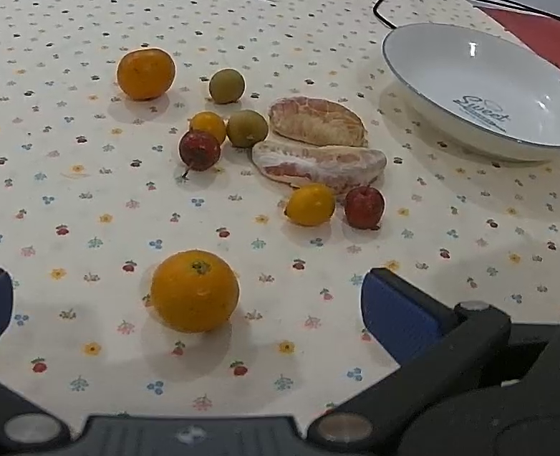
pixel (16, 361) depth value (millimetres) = 216
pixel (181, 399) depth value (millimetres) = 221
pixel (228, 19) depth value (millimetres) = 513
